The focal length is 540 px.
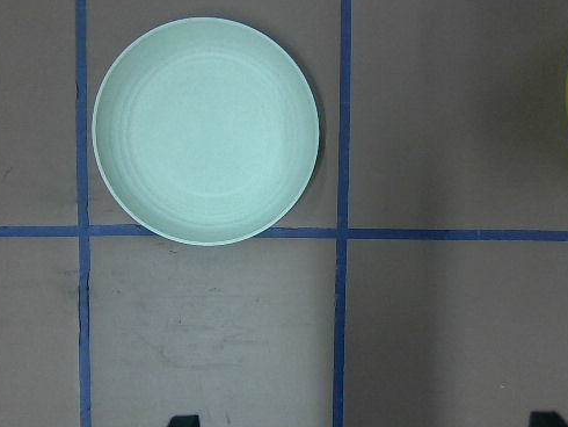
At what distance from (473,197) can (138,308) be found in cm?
33.4

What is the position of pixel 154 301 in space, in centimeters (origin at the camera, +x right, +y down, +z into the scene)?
(-12.2, 8.3, 51.6)

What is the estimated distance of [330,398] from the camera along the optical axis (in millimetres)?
512

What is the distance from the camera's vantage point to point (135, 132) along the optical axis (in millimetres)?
504

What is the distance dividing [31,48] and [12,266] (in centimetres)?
20.2

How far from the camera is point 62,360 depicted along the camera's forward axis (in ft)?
1.711

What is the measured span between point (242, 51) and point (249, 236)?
0.166 metres

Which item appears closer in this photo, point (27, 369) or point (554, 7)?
point (554, 7)

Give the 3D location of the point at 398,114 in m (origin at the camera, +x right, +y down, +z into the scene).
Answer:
(0.107, -0.093, 0.501)

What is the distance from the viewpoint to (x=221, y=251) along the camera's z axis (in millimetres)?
512

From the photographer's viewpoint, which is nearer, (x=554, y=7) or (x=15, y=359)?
(x=554, y=7)

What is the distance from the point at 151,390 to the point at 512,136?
1.379 ft

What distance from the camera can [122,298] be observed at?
0.517m

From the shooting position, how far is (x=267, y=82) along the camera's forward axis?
0.497 m

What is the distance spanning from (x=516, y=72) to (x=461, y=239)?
16.4 centimetres

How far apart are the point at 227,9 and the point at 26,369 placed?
1.272 ft

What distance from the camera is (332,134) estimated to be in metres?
0.504

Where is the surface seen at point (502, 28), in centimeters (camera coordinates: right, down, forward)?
(20.3, -17.2, 49.4)

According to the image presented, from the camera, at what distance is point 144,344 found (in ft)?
1.699

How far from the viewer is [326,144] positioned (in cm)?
50.4
